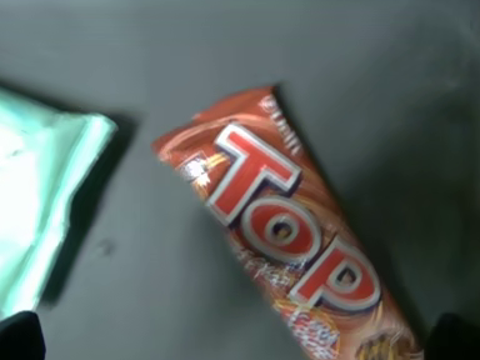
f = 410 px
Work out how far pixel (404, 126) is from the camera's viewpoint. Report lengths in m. about 0.177 m
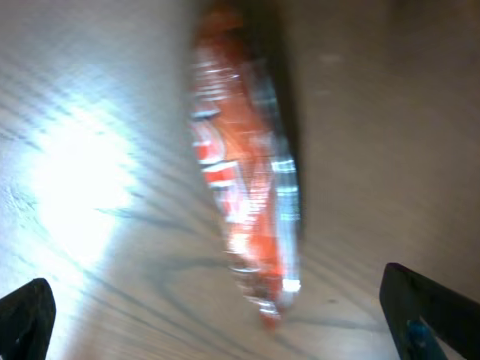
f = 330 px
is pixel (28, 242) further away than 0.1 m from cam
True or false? true
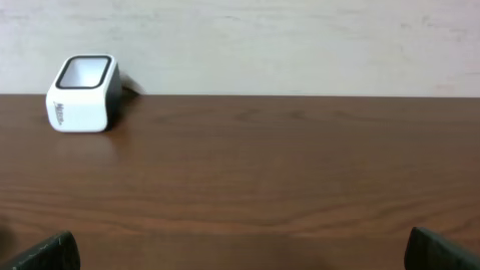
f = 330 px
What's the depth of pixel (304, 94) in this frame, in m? about 0.602 m
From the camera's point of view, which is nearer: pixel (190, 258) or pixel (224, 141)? pixel (190, 258)
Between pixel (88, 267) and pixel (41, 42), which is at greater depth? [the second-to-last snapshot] pixel (88, 267)
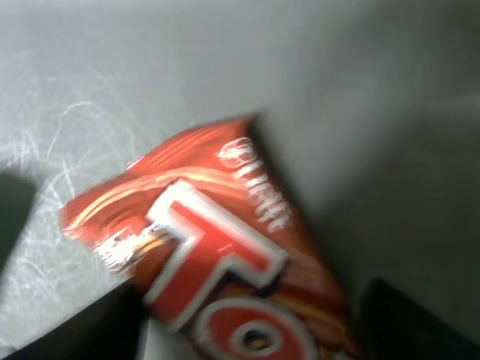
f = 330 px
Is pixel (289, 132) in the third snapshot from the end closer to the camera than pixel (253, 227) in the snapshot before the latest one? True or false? true
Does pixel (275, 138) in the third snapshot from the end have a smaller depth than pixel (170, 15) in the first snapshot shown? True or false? false
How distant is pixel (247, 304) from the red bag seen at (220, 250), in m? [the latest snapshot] about 0.016 m
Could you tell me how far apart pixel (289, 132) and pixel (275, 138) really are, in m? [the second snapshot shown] about 0.009 m
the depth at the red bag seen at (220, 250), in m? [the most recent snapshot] about 0.079 m
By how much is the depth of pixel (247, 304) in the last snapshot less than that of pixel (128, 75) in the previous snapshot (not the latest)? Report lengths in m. 0.513 m
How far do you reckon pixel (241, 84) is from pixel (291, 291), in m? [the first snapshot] about 0.086 m
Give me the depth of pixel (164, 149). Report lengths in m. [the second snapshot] about 0.183 m
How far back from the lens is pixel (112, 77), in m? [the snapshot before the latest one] about 0.504 m
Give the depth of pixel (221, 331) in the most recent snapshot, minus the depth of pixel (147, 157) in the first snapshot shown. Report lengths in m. -0.082 m
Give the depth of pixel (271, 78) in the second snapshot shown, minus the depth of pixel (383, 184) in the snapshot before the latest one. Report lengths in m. -0.211 m
